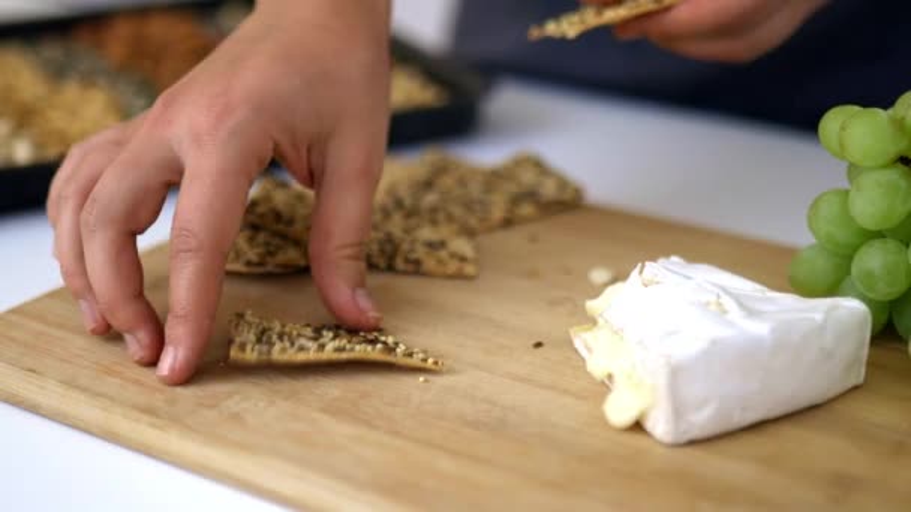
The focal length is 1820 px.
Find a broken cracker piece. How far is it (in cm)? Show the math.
Pixel: (318, 345)
Edge pixels: (231, 337), (442, 363)
Size in pixels = √((442 − 231)² + (363 − 337)²) = 213 px
True size ≈ 6.8 cm
Distance = focal length × true size / size in pixels = 1820 × 6.8 / 213 = 58.1 cm
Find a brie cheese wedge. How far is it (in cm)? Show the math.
Pixel: (716, 349)
Edge pixels: (576, 346), (866, 352)
Size in pixels = √((866 − 576)² + (352 − 346)²) = 290 px
True size ≈ 9.0 cm
Distance = focal length × true size / size in pixels = 1820 × 9.0 / 290 = 56.5 cm
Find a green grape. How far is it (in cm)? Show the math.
Pixel: (836, 223)
Edge pixels: (818, 195), (854, 250)
Size in pixels = √((854 − 818)² + (250 − 195)²) = 66 px
True size ≈ 2.3 cm
Distance = focal length × true size / size in pixels = 1820 × 2.3 / 66 = 63.4 cm
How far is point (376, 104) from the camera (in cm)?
63.2
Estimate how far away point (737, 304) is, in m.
0.566
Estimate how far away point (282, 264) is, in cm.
66.5
